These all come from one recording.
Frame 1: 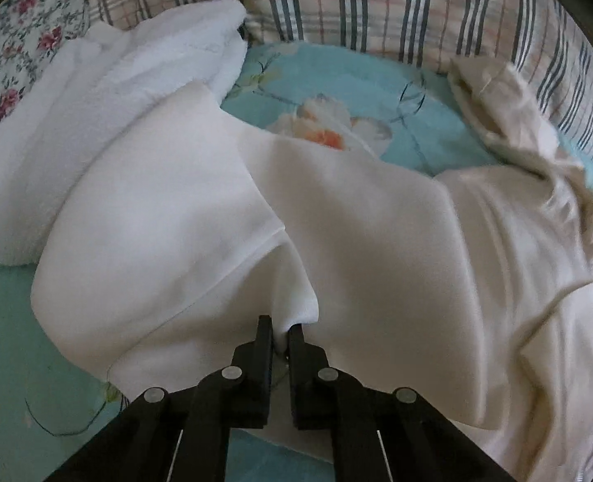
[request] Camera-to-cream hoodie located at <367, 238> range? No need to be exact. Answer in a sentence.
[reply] It's 13 cm away.
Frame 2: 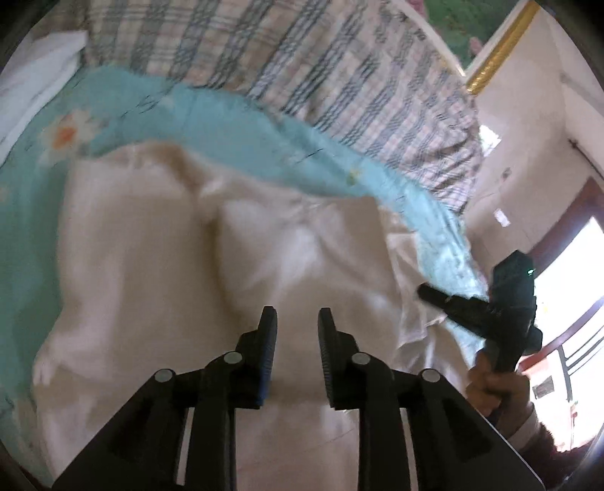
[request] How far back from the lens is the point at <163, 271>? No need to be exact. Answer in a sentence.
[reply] It's 16 cm away.
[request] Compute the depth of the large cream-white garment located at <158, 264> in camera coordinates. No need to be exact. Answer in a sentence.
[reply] I'd estimate 16 cm.
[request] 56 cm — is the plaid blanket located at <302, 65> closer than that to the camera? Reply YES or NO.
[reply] YES
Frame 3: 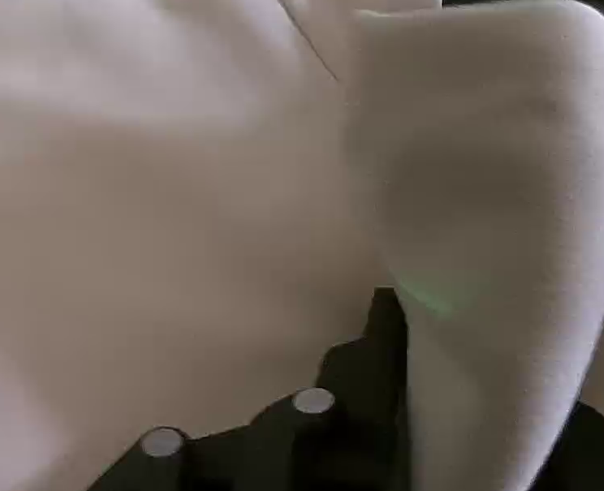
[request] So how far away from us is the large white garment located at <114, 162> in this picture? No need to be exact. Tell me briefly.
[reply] Roughly 15 cm.
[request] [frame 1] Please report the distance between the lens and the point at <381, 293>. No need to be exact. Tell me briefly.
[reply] 12 cm.
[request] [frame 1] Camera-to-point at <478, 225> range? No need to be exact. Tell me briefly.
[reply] Maybe 14 cm.
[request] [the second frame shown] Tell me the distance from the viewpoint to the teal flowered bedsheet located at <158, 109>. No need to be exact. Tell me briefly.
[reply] Depth: 25 cm.
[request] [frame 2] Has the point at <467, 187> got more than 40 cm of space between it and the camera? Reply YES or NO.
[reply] YES
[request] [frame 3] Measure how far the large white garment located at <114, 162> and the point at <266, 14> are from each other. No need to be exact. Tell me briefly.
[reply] About 8 cm.
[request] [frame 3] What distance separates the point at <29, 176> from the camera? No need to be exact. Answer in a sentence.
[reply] I'd say 15 cm.
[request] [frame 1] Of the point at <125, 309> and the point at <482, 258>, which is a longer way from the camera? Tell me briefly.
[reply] Farther: the point at <482, 258>
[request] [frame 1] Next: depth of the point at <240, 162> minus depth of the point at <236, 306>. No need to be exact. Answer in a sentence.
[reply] The gap is 3 cm.
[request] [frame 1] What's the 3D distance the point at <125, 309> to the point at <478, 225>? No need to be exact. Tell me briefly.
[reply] Roughly 22 cm.
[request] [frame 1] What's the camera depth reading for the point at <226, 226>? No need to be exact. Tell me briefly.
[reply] About 13 cm from the camera.
